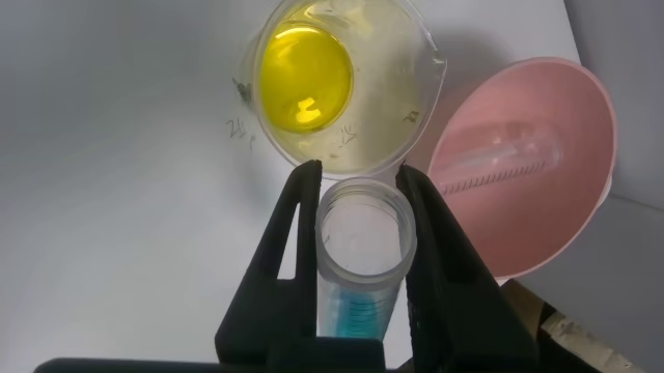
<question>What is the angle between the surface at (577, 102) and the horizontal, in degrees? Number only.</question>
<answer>69</answer>
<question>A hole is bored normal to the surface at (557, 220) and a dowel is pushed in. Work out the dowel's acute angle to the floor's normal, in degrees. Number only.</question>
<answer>65</answer>
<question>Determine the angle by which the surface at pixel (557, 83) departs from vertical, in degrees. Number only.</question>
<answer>23</answer>
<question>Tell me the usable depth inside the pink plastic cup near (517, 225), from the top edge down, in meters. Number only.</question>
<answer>0.060</answer>
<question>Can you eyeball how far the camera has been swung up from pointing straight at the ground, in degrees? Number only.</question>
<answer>24</answer>
